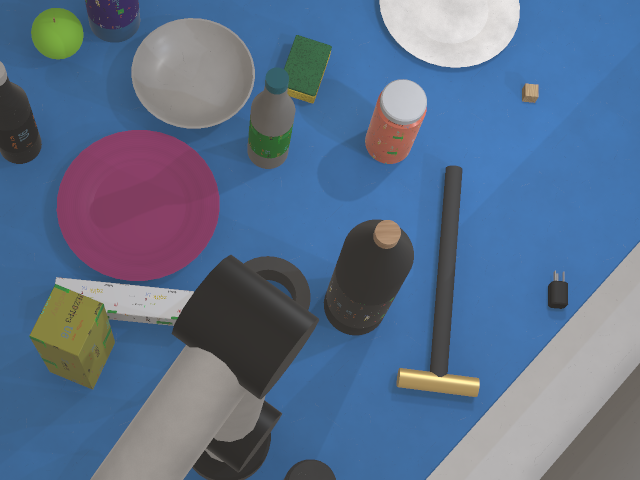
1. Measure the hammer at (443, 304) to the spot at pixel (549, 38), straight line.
1.6 ft
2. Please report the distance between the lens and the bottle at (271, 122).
5.0 ft
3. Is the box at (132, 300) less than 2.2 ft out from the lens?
no
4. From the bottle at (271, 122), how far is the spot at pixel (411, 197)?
0.9 ft
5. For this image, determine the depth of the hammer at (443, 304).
5.3 ft
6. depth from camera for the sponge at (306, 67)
5.6 ft
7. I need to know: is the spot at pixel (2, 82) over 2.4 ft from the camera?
yes
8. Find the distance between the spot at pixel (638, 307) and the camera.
7.7 ft
